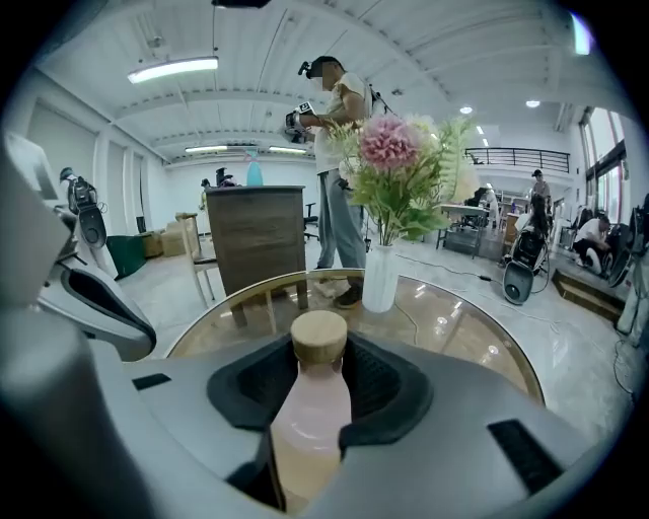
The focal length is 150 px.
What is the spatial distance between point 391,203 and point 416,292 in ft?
0.898

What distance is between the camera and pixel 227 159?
393.8 centimetres

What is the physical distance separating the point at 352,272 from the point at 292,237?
0.449 meters

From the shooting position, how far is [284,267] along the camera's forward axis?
0.827 meters

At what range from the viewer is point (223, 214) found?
1.985 ft

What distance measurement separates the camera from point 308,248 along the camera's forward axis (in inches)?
94.22

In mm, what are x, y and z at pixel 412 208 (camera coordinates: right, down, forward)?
(119, -65, 181)

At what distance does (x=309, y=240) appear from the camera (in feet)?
9.594

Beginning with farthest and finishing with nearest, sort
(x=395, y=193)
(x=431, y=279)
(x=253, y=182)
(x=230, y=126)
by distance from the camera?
(x=230, y=126) > (x=431, y=279) > (x=253, y=182) > (x=395, y=193)

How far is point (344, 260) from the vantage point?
0.972 meters

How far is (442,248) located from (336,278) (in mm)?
2650

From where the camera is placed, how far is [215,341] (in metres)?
0.230

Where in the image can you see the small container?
(309, 406)

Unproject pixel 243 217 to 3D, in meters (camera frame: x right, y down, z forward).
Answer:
(-0.363, -0.184, 0.653)

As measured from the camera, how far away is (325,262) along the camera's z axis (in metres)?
1.284

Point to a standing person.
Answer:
[327,150]

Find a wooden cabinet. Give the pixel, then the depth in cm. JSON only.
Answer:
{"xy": [260, 238], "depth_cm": 72.1}

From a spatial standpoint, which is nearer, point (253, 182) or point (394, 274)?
point (394, 274)

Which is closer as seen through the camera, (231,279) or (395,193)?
(395,193)

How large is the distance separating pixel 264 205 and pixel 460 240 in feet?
9.479
